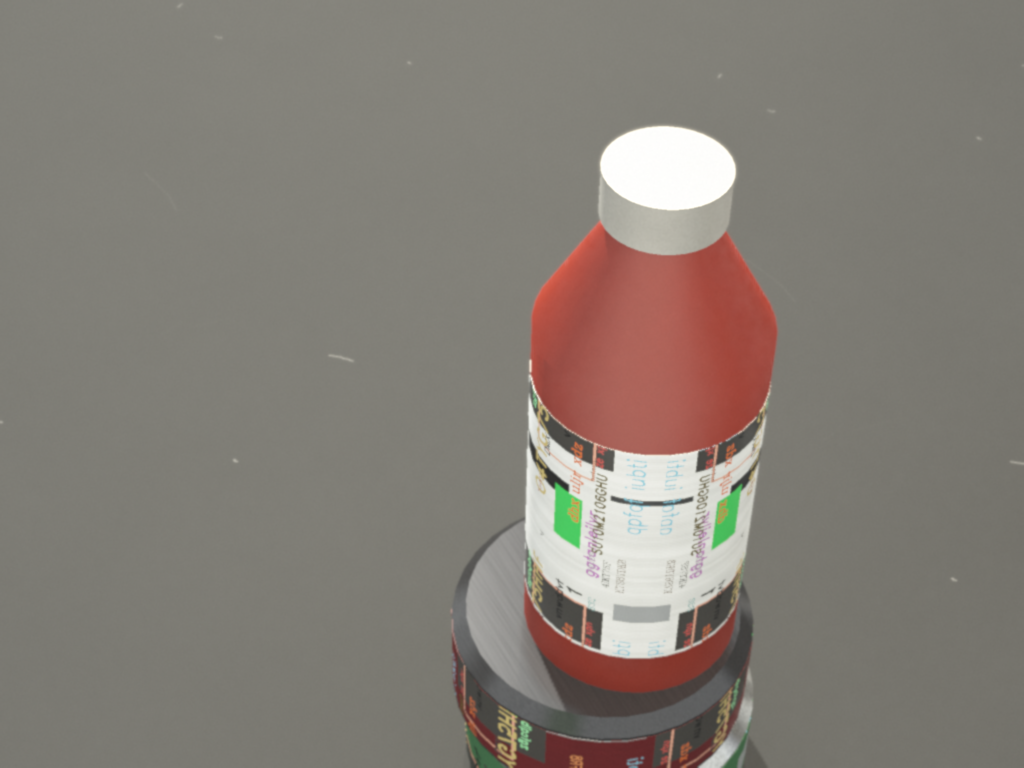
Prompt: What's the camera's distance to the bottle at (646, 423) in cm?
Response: 44.0

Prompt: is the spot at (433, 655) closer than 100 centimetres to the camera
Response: yes

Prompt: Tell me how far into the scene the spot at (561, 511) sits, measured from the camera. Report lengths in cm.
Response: 47.4

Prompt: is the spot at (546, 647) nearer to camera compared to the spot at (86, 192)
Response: yes

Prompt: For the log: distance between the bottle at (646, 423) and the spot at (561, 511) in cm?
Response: 4.5

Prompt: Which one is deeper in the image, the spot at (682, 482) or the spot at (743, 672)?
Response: spot at (743, 672)

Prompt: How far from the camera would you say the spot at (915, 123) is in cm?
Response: 81.6

